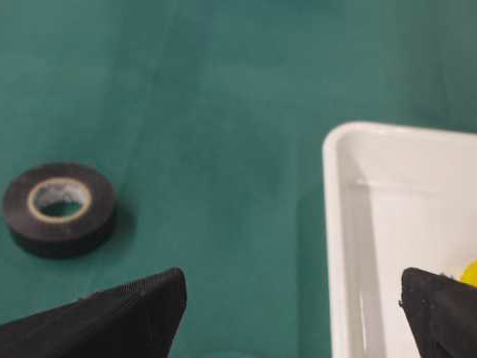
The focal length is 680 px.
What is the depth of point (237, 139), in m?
0.494
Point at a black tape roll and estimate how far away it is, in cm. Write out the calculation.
Location: (43, 234)
Edges: (3, 210), (114, 210)
Apparent size = 114 - 3 = 111 px
Real size ~ 6.3 cm
Depth = focal length * real size / apparent size = 680 * 6.3 / 111 = 38.6 cm
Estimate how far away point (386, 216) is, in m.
0.469
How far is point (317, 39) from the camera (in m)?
0.592
